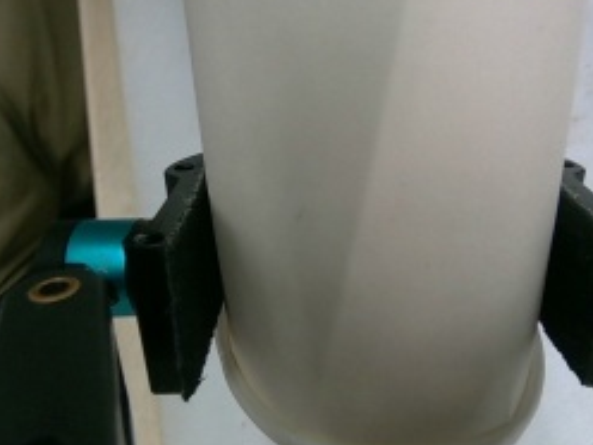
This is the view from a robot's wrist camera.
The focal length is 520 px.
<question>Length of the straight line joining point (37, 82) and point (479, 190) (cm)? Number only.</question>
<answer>34.5</answer>
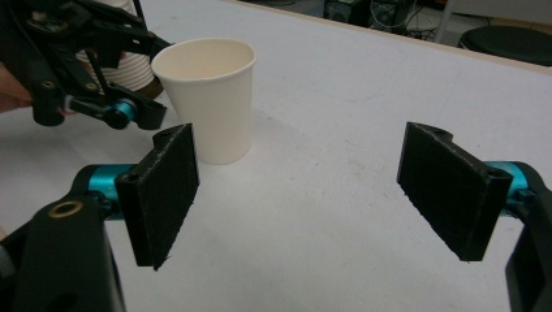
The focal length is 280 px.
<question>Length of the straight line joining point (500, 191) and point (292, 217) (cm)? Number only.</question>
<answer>15.5</answer>
